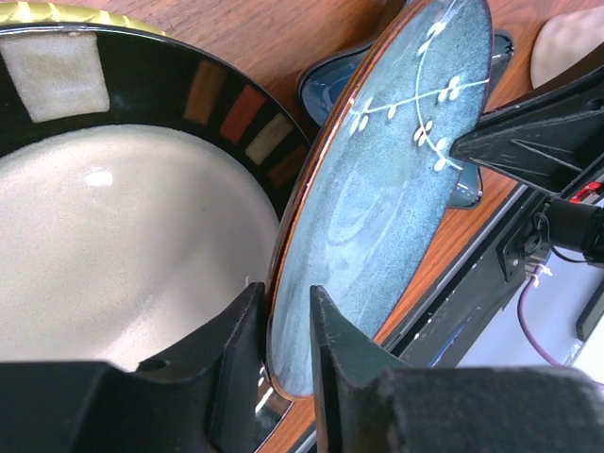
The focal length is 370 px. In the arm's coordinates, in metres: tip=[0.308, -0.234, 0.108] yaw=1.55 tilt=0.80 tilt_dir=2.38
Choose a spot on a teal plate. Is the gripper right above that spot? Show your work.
Teal plate: pixel (377, 188)
Where the gripper would land: (229, 251)
Offset right in the image ≈ 0.070 m
Offset up in the image ≈ 0.032 m
Image right, in the arm's axes = (cos(yaw), sin(yaw)) = (cos(1.55), sin(1.55)) = (0.021, 1.000)
Image up, in the arm's axes = (-sin(yaw), cos(yaw)) = (-1.000, 0.021)
Move = offset right × image right + offset up × image up = 0.070 × (0.021, 1.000) + 0.032 × (-1.000, 0.021) = (-0.031, 0.071) m
Goal = tip + move = (0.308, -0.234) + (-0.031, 0.071) = (0.277, -0.163) m
Distance to move = √((-0.031)² + 0.071²) = 0.077 m
Lined up (within 0.02 m)? 0.077 ≥ 0.02, so no
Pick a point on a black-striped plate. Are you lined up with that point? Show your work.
Black-striped plate: pixel (113, 218)
Where the gripper would land: (229, 251)
Offset right in the image ≈ -0.052 m
Offset up in the image ≈ 0.026 m
Image right, in the arm's axes = (cos(yaw), sin(yaw)) = (cos(1.55), sin(1.55)) = (0.021, 1.000)
Image up, in the arm's axes = (-sin(yaw), cos(yaw)) = (-1.000, 0.021)
Move = offset right × image right + offset up × image up = -0.052 × (0.021, 1.000) + 0.026 × (-1.000, 0.021) = (-0.027, -0.051) m
Goal = tip + move = (0.308, -0.234) + (-0.027, -0.051) = (0.281, -0.285) m
Distance to move = √((-0.027)² + (-0.051)²) = 0.058 m
Lined up (within 0.02 m)? 0.058 ≥ 0.02, so no
